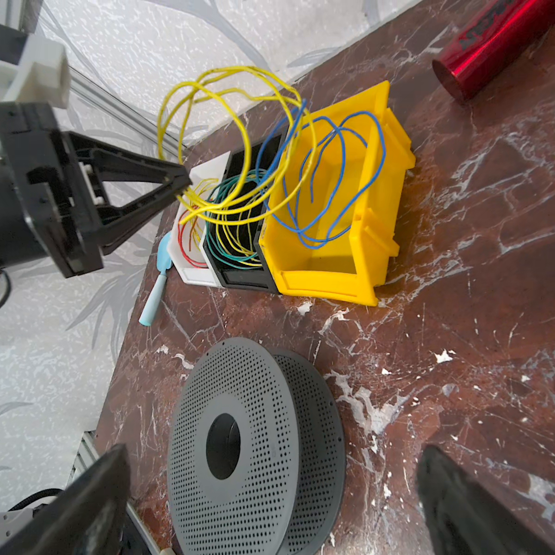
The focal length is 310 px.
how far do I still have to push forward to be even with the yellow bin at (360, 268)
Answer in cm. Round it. 18 centimetres
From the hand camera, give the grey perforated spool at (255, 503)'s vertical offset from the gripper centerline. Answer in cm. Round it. 18 centimetres down
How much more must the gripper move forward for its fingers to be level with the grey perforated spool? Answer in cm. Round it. 9 centimetres
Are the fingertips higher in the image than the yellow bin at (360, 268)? no
